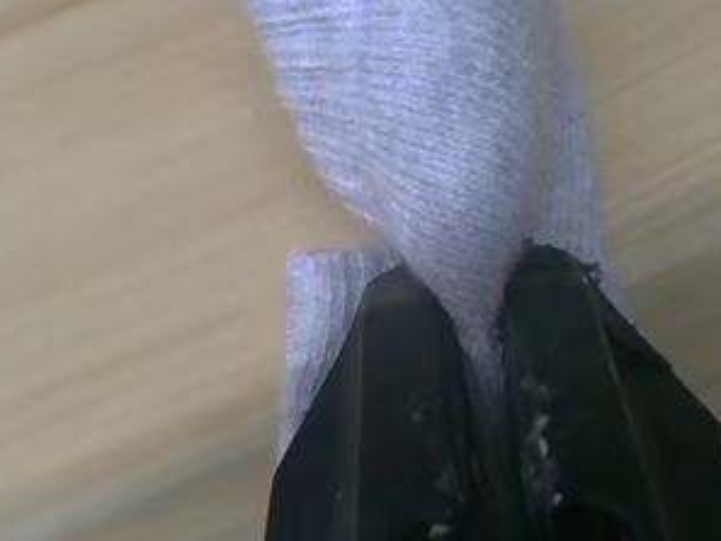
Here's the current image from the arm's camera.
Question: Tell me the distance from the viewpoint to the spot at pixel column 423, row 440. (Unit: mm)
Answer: The camera is 71 mm from the spot at pixel column 423, row 440.

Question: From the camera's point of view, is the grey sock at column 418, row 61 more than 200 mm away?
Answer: No.

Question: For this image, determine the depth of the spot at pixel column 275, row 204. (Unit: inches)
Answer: It's roughly 4.7 in from the lens.

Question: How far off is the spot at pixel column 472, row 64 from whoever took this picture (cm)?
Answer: It's about 8.4 cm away.

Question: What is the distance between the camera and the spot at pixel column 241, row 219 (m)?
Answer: Roughly 0.118 m from the viewpoint.

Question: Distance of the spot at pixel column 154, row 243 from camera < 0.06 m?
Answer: No.

